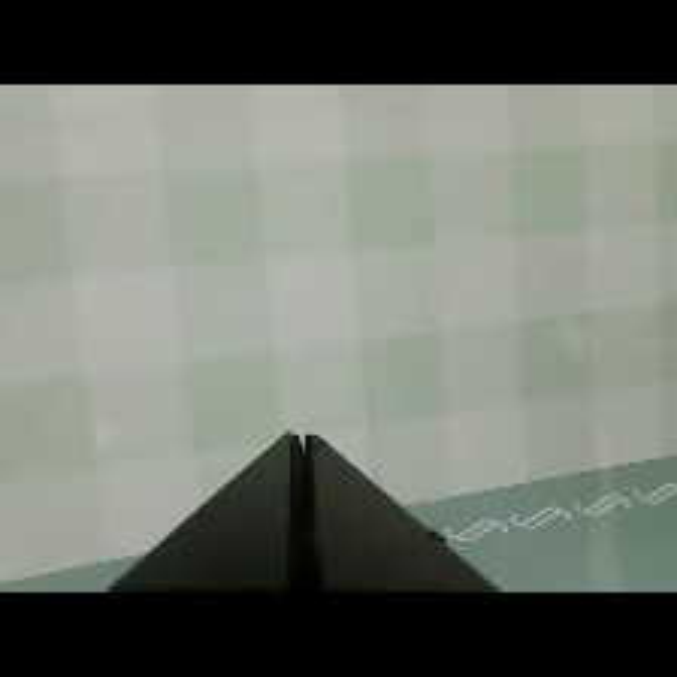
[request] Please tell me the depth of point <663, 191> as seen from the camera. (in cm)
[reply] 35.2 centimetres
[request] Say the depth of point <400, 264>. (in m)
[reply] 0.323 metres
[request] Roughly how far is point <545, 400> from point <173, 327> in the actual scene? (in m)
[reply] 0.179 metres
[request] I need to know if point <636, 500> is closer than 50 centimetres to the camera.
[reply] yes
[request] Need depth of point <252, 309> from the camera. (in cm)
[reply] 30.8 centimetres
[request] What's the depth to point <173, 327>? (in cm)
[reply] 30.1 centimetres
